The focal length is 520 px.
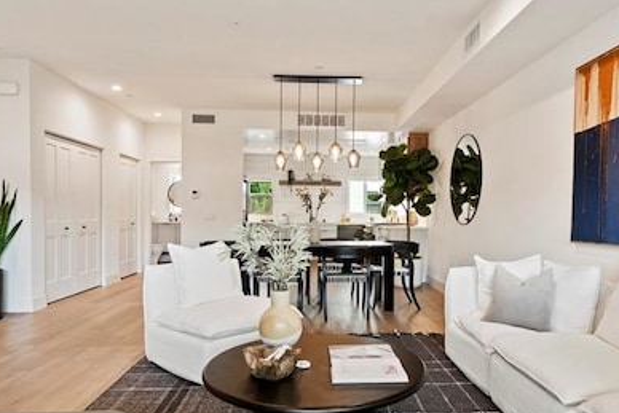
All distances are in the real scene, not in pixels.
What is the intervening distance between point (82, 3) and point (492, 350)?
13.2 ft

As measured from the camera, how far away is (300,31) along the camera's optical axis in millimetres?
4767

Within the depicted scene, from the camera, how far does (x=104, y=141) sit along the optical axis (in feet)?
27.6

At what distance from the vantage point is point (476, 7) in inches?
158

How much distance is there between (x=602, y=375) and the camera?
240 cm

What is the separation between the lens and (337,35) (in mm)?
4880

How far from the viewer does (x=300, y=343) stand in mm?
3219

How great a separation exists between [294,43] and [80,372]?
11.2ft

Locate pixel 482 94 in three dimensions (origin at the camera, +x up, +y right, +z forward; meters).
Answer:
(1.29, 2.00, 5.84)

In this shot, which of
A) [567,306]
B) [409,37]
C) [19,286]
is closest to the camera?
[567,306]

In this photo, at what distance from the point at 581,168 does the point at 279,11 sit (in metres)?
2.68

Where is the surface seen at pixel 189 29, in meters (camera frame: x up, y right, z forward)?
(1.65, -1.11, 4.80)

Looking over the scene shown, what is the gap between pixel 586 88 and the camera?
12.0ft

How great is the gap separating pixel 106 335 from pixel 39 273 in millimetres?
1841

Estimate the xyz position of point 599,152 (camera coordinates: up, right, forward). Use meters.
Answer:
(0.38, 2.02, 3.51)

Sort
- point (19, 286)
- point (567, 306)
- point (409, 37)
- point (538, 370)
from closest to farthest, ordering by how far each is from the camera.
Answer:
1. point (538, 370)
2. point (567, 306)
3. point (409, 37)
4. point (19, 286)

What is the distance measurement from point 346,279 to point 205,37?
3097 millimetres

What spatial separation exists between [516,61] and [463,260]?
2.83 meters

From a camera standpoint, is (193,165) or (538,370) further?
(193,165)

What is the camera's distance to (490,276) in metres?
3.89

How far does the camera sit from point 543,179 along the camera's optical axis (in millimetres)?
4389

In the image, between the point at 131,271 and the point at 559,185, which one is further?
the point at 131,271
